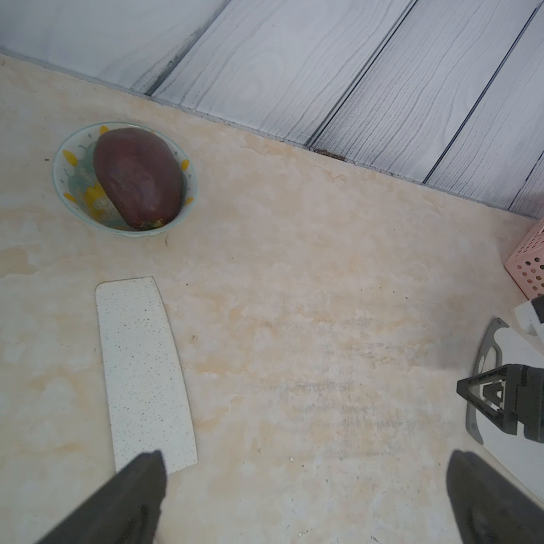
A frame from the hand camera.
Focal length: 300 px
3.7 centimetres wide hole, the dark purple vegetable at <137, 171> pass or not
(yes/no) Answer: No
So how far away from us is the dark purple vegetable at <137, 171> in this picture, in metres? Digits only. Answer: 0.270
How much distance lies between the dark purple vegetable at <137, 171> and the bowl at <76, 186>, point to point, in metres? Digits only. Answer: 0.066
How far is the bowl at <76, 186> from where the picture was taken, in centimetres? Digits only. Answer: 28.4
